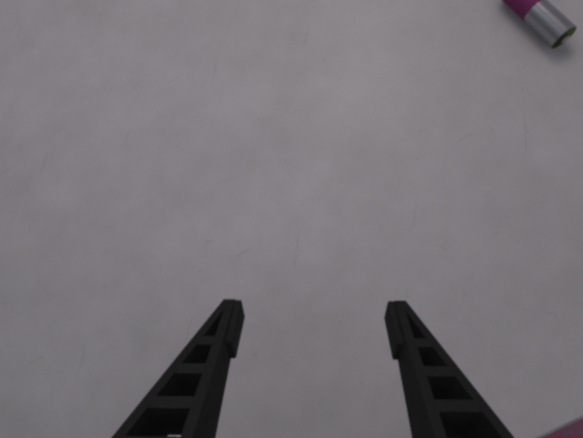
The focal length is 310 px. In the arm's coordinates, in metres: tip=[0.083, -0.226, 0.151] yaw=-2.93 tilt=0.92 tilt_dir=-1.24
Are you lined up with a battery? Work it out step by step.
Battery: pixel (537, 12)
Where the gripper would land if lowered vertically: (336, 306)
Offset right in the picture ≈ 0.127 m
Offset up in the picture ≈ 0.174 m
Picture right, in the arm's axes = (cos(yaw), sin(yaw)) = (cos(-2.93), sin(-2.93)) = (-0.978, -0.210)
Picture up, in the arm's axes = (-sin(yaw), cos(yaw)) = (0.210, -0.978)
Move = offset right × picture right + offset up × picture up = 0.127 × (-0.978, -0.210) + 0.174 × (0.210, -0.978) = (-0.088, -0.197) m
Goal = tip + move = (0.083, -0.226) + (-0.088, -0.197) = (-0.005, -0.423) m
Length of the move = √((-0.088)² + (-0.197)²) = 0.216 m
Lined up (within 0.02 m)? 0.216 ≥ 0.02, so no
